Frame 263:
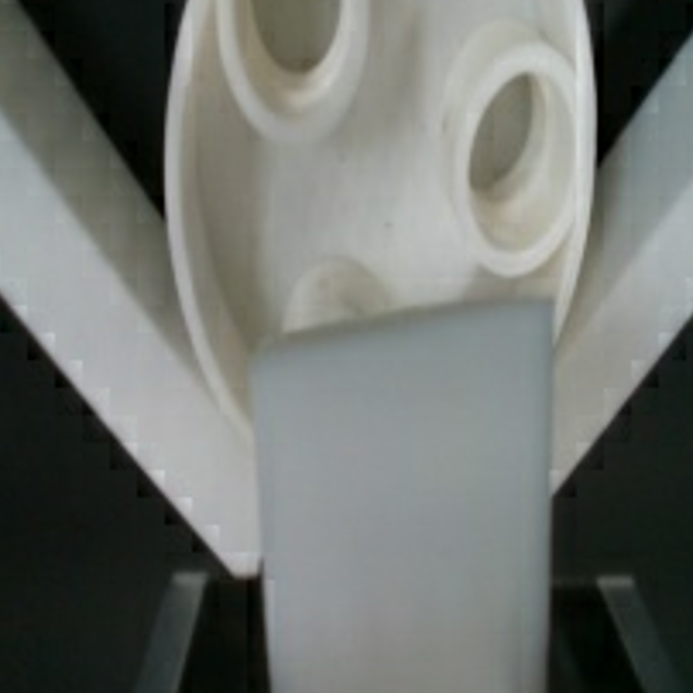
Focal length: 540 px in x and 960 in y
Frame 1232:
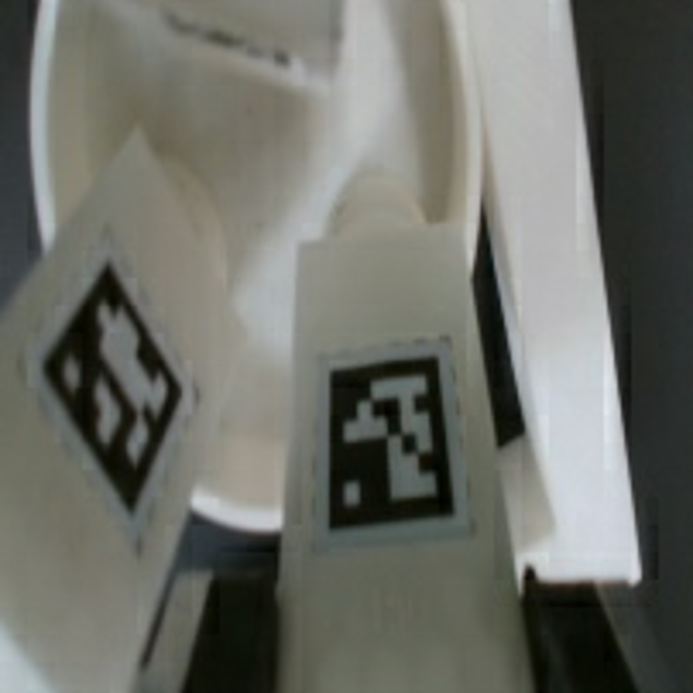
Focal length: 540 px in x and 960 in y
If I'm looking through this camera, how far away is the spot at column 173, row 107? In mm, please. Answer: 144 mm
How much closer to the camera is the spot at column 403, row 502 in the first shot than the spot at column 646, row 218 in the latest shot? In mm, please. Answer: 84 mm
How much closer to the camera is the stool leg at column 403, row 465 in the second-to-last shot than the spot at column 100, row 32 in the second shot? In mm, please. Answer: 69 mm
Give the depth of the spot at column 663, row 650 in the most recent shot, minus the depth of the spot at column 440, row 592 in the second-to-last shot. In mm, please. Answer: 121 mm
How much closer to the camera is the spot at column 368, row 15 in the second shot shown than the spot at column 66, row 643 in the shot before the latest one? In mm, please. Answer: 55 mm
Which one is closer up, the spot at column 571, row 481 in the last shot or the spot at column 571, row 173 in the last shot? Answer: the spot at column 571, row 173 in the last shot
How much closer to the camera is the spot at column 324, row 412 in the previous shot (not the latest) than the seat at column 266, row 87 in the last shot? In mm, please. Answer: 73 mm
